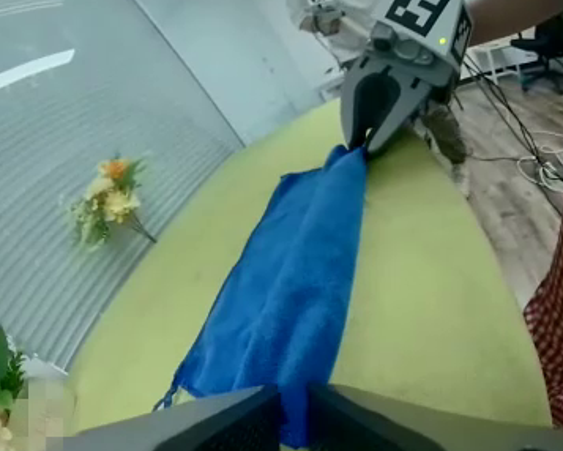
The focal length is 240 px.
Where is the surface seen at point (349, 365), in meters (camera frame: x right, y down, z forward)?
(0.036, 0.072, 0.108)

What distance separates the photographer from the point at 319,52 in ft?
8.049

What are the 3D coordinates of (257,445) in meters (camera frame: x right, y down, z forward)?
(-0.010, 0.085, 0.069)

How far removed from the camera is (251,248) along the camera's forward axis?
0.770 ft

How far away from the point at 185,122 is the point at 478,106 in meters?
2.723

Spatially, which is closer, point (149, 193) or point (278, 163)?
point (278, 163)

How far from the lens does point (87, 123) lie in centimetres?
51.6

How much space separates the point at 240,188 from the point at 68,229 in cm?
38.6

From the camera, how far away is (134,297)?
0.369 meters

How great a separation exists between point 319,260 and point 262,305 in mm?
52

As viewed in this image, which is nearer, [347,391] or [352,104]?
[347,391]

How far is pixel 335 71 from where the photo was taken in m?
2.325

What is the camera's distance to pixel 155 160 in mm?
673

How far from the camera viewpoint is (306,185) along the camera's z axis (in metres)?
0.290

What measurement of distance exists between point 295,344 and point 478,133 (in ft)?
7.618

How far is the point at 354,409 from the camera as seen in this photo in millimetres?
68

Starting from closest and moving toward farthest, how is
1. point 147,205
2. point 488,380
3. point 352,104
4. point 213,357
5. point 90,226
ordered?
point 488,380 < point 213,357 < point 352,104 < point 90,226 < point 147,205

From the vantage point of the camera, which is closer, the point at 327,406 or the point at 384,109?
the point at 327,406

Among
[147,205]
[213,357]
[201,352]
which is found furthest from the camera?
[147,205]

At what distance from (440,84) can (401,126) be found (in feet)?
0.199

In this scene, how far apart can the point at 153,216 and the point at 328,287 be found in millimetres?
611

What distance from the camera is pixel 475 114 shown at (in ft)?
6.045

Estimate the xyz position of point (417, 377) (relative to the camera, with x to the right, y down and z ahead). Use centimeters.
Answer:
(6.3, 6.7, 8.5)
